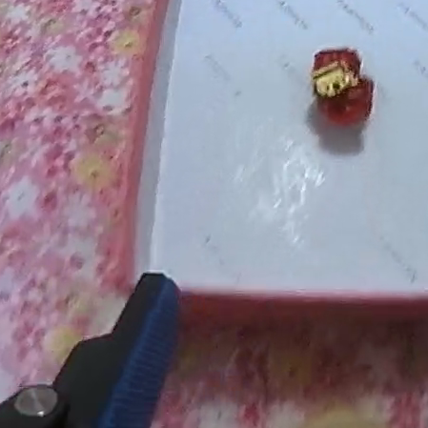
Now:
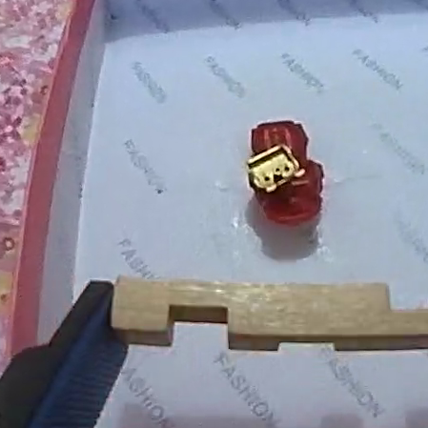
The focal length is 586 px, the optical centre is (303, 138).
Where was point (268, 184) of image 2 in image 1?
[329, 91]
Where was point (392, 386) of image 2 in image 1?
[426, 260]
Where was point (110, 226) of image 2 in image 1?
[193, 117]
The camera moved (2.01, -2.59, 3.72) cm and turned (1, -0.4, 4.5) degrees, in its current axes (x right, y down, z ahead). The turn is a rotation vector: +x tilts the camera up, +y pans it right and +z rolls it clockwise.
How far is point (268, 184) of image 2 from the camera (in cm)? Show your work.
Same point in image 1: (329, 91)
Lens distortion: small
With the camera's turn undone = (329, 91) rotated by (-1, 0.4, -4.5) degrees = (330, 99)
Disparity in y = 99 - 184 = -85 px
Pixels from centre = 99 - 138 = -39 px
Depth = (focal length × move down - pixels from centre × move ahead) / disparity = (586 × (-2.59) - (-39) × 3.72) / (-85) = (-1517.74 - (-145.08)) / (-85) = -1372.66 / (-85) = 16.1 cm
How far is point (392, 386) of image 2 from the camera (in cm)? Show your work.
Same point in image 1: (426, 260)
Lens distortion: too large to triangulate
Depth ≈ 14.1 cm
